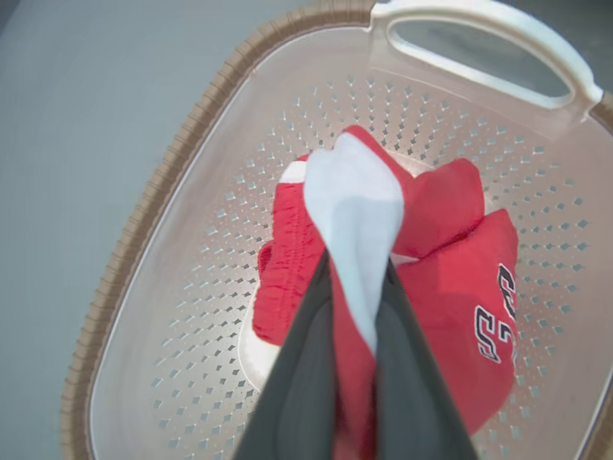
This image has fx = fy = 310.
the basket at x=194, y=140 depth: 0.160 m
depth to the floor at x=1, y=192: 0.412 m
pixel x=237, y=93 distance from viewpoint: 0.165 m
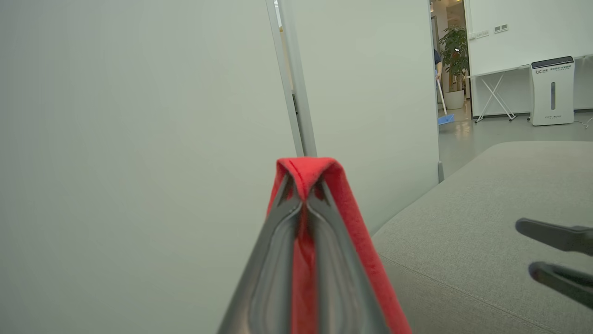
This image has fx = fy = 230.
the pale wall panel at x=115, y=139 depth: 0.443 m
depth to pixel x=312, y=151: 0.739 m
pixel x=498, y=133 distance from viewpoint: 2.637 m
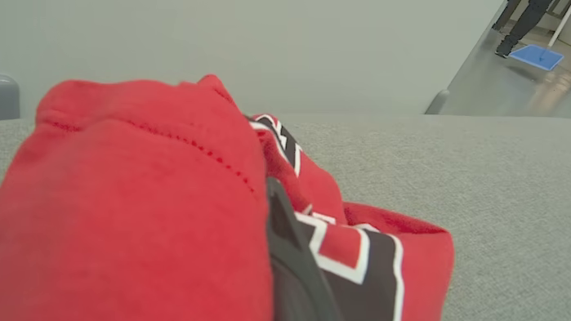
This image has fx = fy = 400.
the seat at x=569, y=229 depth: 0.340 m
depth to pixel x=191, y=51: 0.568 m
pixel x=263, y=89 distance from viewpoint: 0.693 m
